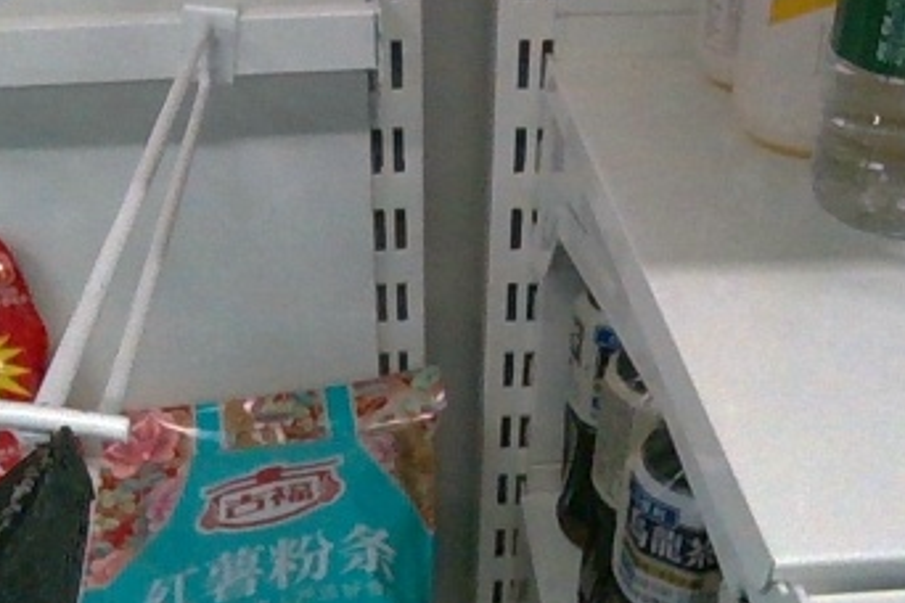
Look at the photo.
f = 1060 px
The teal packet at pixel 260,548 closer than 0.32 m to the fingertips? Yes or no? no
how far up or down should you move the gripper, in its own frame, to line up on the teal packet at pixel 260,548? 0.318 m down
